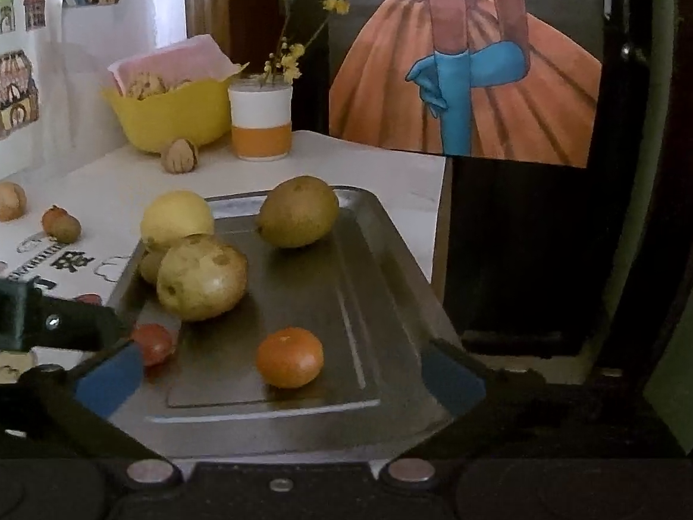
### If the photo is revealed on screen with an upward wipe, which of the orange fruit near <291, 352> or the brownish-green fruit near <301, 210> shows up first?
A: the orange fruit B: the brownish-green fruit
A

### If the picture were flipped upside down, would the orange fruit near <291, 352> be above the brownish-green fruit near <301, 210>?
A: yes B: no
A

